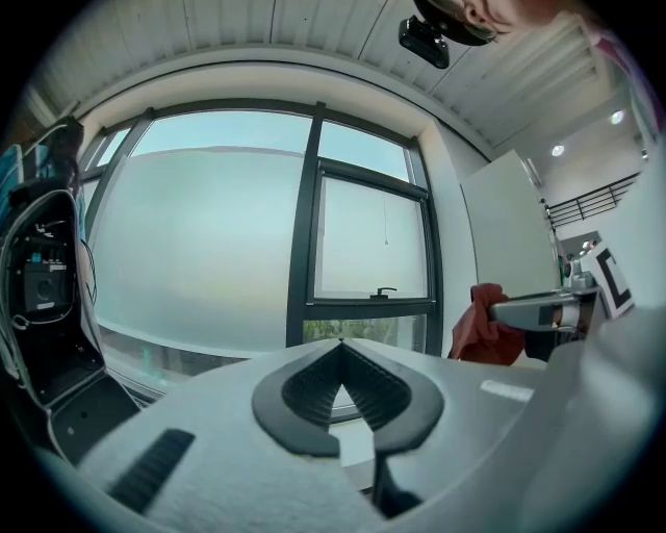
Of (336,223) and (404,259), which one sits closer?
(336,223)

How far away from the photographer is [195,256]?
643mm

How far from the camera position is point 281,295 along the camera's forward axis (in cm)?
74.1

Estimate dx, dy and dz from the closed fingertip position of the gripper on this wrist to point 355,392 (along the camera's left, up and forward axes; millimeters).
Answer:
(-5, -33, -20)

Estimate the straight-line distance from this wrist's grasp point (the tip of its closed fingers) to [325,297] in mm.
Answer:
729

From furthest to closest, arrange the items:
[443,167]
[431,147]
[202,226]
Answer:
[431,147] → [443,167] → [202,226]

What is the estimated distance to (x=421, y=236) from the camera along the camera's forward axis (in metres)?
1.061

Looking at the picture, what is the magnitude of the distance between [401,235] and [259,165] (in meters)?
1.018

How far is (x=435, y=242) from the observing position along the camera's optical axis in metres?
0.993

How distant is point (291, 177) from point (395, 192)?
0.687 meters

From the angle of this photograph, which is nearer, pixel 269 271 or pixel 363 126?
pixel 269 271

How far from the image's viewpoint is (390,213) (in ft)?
3.394

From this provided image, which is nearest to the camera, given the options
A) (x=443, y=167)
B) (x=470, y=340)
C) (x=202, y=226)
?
(x=470, y=340)

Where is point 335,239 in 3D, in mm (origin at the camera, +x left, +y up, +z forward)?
(2, 147, 890)

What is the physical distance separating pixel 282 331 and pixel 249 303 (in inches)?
8.36

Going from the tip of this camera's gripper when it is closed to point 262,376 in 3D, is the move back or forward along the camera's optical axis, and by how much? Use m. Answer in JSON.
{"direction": "back", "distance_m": 0.050}

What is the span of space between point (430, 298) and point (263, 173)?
130.7 centimetres

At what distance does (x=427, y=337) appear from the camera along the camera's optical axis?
0.978m

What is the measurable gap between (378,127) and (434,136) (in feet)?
1.617

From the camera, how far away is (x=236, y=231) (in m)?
0.718

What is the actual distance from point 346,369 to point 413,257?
109.4 centimetres

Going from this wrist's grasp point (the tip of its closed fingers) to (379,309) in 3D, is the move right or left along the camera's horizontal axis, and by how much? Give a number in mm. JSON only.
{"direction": "right", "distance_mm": 230}

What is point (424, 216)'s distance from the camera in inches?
41.23

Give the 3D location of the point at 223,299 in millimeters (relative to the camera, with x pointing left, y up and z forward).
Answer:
(548, -164, 661)

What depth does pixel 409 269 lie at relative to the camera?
1.016 meters

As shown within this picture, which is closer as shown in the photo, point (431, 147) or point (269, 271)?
point (269, 271)

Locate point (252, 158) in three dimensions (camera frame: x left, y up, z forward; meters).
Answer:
(0.509, 0.652, 0.784)
